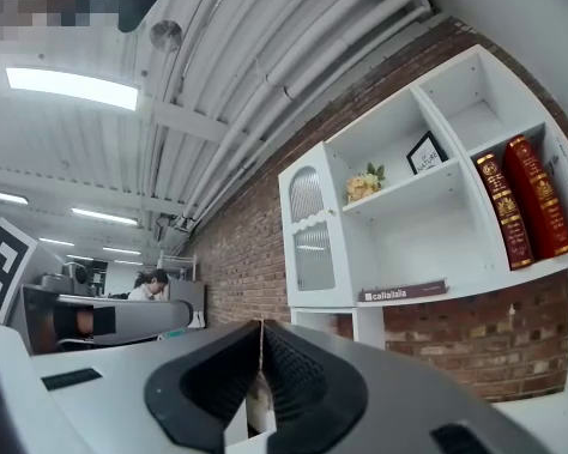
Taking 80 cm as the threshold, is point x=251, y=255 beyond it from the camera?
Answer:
Yep.
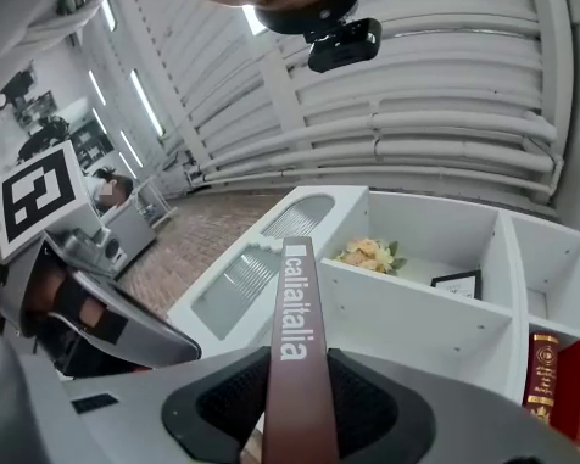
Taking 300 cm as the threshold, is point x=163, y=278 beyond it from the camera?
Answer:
Nope.
